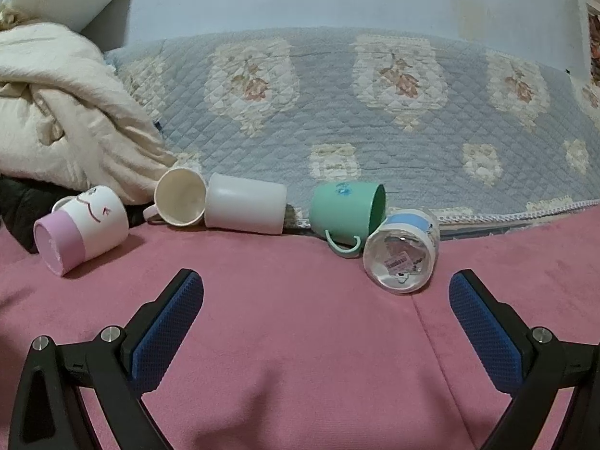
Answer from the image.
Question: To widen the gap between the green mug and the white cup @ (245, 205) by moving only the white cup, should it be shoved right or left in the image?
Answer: left

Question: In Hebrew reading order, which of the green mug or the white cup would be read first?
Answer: the green mug

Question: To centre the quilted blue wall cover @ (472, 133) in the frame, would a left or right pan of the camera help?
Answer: right

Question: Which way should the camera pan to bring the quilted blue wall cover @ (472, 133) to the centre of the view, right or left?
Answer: right

